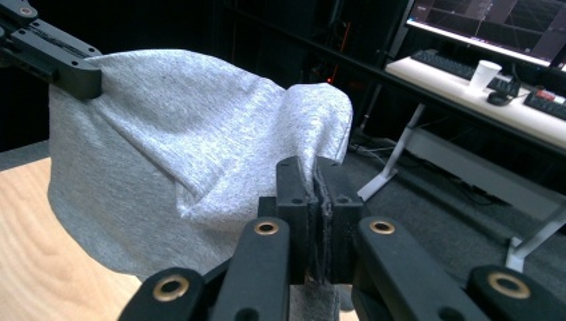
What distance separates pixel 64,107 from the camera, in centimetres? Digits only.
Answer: 18.2
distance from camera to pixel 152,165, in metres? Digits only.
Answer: 0.184
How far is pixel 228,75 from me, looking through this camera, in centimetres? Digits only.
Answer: 19.5
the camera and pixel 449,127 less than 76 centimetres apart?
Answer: nope
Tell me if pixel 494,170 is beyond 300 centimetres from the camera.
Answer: nope
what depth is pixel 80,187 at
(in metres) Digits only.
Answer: 0.194
